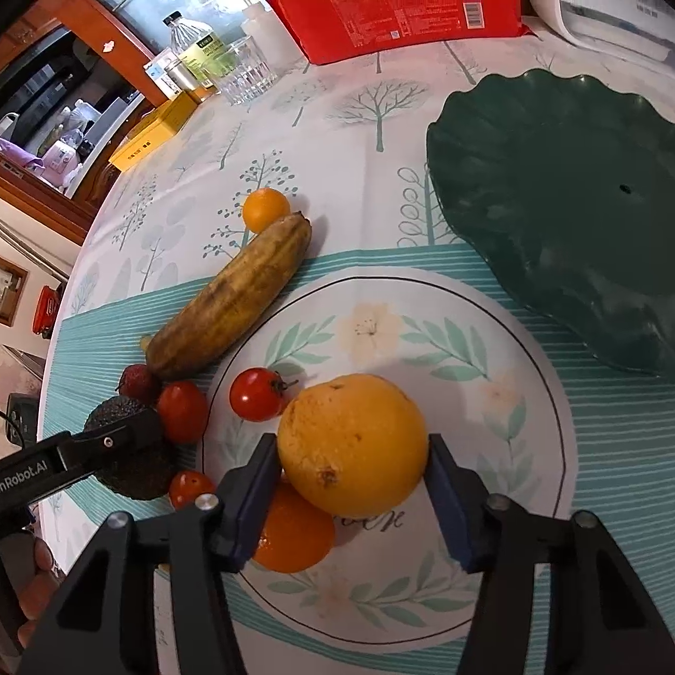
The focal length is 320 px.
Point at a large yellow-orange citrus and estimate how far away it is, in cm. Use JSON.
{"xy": [351, 436], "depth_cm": 9.3}
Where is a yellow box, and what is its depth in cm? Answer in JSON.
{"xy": [166, 120], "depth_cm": 34.2}
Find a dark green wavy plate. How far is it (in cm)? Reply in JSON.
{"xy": [596, 207], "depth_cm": 12.0}
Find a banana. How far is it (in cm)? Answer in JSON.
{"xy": [224, 310], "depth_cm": 15.8}
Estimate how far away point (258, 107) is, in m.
0.282
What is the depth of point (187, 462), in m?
0.176
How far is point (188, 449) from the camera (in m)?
0.178
